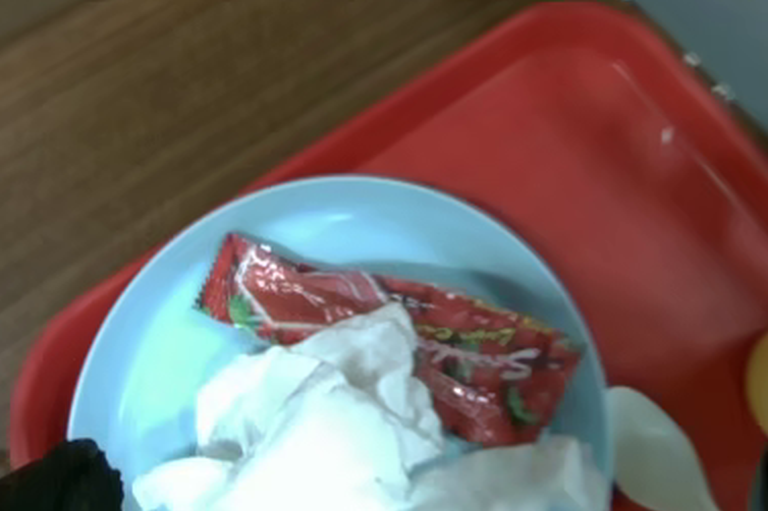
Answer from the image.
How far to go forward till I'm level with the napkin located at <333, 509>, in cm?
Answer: Approx. 8.2 centimeters.
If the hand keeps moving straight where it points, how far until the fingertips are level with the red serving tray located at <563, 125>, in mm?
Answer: Approximately 212 millimeters.
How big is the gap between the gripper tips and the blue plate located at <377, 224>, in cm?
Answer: The gap is 17.6 centimeters.
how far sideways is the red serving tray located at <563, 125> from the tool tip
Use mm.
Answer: 57 millimeters right.
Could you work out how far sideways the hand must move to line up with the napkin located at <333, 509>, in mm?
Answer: It's 32 millimeters left.
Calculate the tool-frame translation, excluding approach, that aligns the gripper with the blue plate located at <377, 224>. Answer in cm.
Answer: You'd move 2.2 centimeters left and 3.9 centimeters down.
